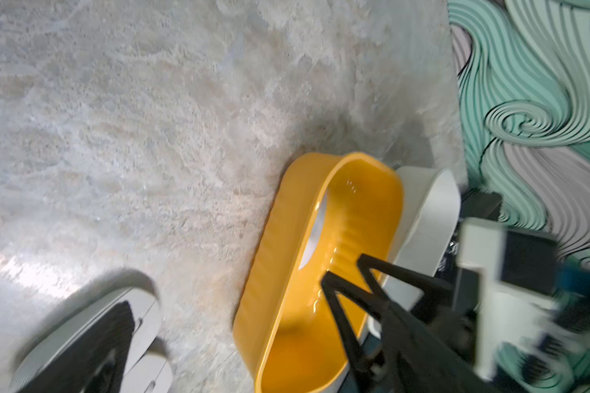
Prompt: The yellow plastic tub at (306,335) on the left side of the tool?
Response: no

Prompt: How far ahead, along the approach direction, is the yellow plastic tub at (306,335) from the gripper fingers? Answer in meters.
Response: 0.157

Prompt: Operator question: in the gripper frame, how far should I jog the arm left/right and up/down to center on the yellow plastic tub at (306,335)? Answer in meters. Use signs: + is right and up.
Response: [0.069, -0.268]

